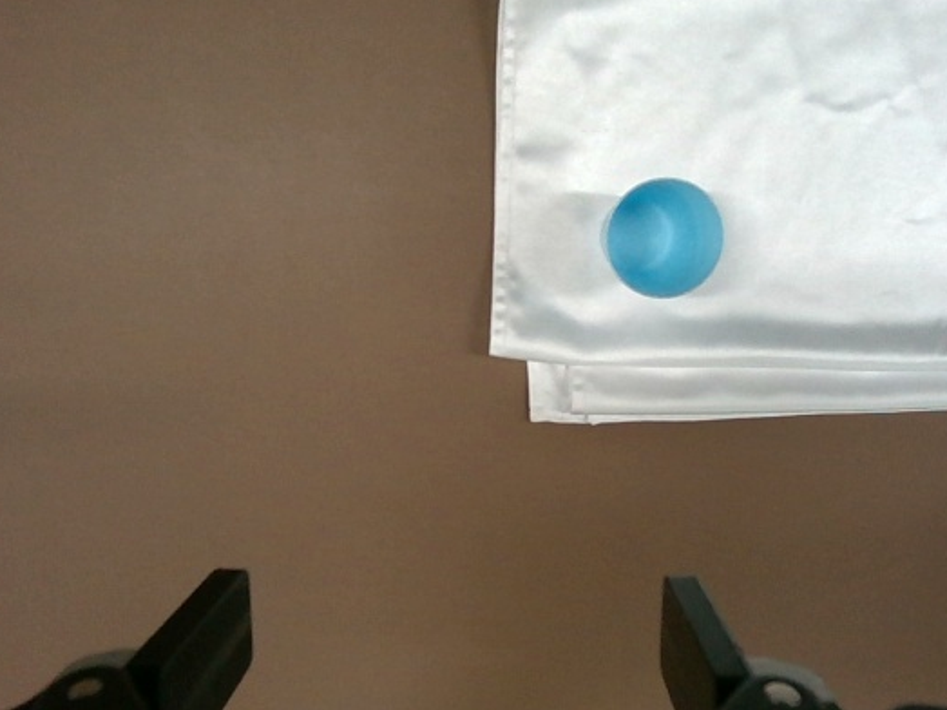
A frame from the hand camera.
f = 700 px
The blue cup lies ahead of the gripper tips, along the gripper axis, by 10.9 inches.
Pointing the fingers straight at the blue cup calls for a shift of 4.3 inches to the right and 4.2 inches up.
